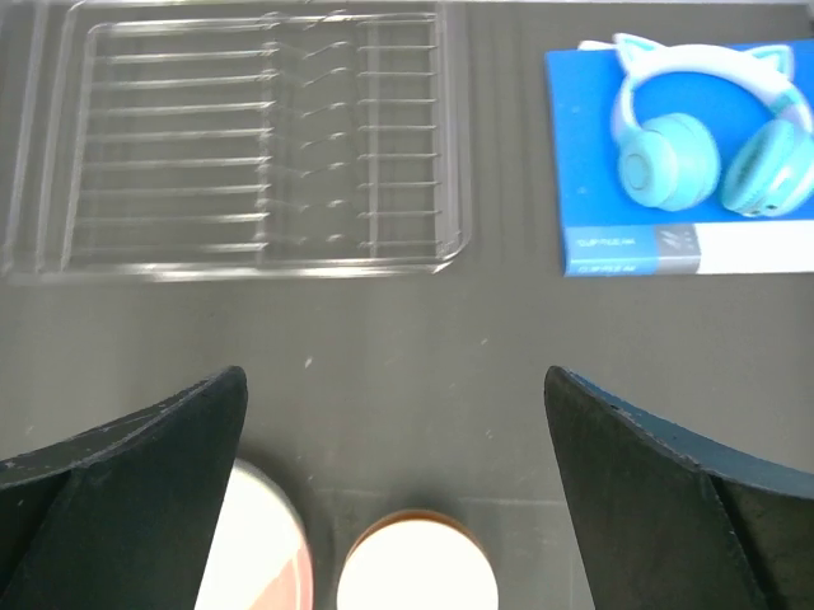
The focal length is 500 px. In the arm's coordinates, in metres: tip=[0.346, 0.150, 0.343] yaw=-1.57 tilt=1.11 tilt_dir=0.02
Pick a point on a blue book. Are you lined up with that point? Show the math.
Blue book: at (614, 235)
Where the gripper would land if it went straight down: (413, 414)
Offset right in the picture ≈ 0.194 m
Offset up in the picture ≈ 0.167 m
Picture right, in the arm's axes = (cos(yaw), sin(yaw)) = (cos(-1.57), sin(-1.57)) = (0.001, -1.000)
Picture up, in the arm's axes = (-sin(yaw), cos(yaw)) = (1.000, 0.001)
Move = offset right × picture right + offset up × picture up = 0.194 × (0.001, -1.000) + 0.167 × (1.000, 0.001) = (0.167, -0.194) m
New position = tip + move = (0.346, 0.150) + (0.167, -0.194) = (0.513, -0.044) m
Length of the move = √(0.167² + (-0.194)²) = 0.256 m
Lined up (within 0.02 m)? 0.256 ≥ 0.02, so no
